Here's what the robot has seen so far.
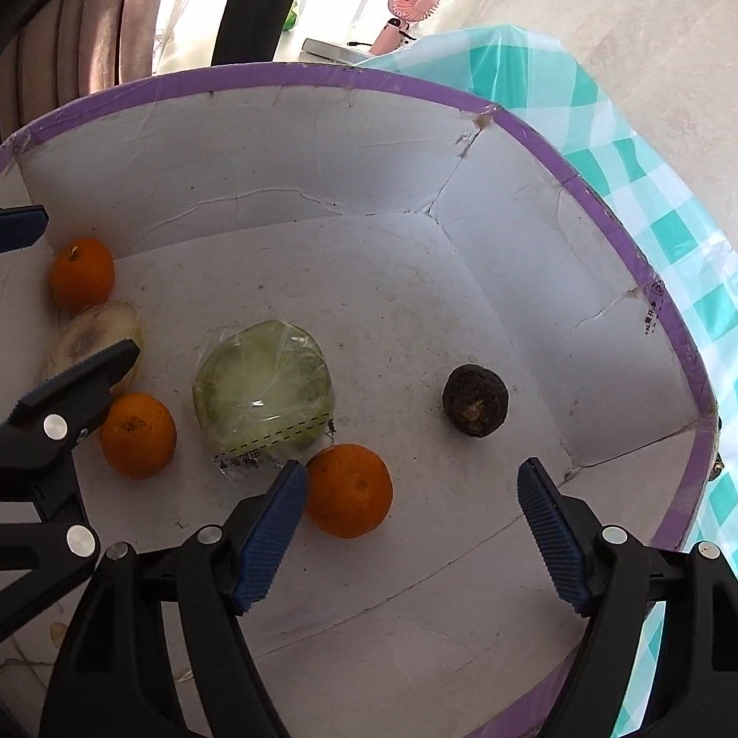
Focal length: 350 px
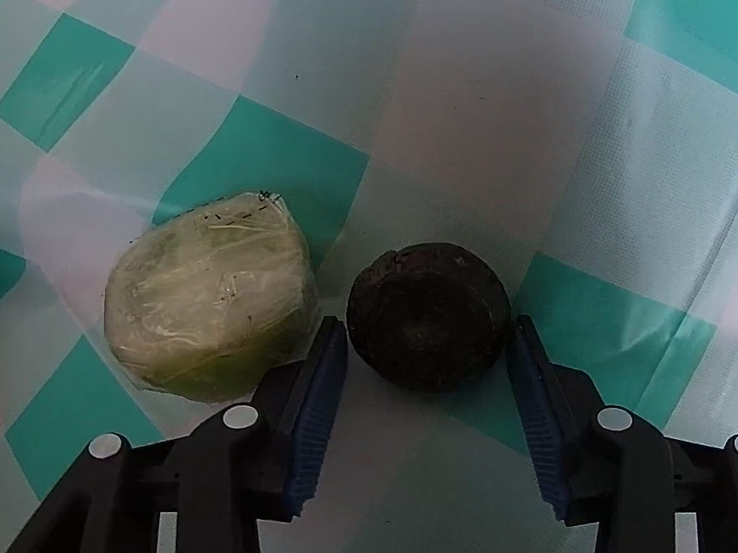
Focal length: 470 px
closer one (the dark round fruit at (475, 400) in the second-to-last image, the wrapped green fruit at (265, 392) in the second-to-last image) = wrapped green fruit
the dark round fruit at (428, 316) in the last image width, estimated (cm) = 3.8
